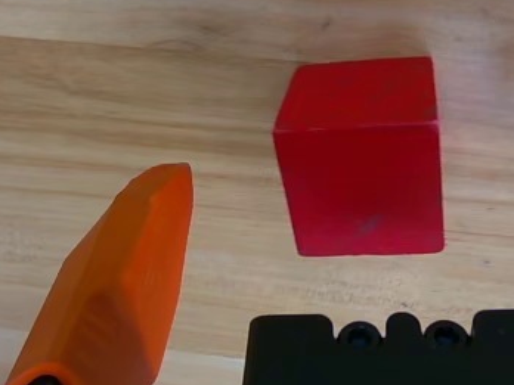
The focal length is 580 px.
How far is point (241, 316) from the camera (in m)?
0.23
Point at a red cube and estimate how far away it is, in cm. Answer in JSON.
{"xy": [356, 143], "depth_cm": 13.7}
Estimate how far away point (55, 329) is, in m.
0.09
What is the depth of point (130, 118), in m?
0.19
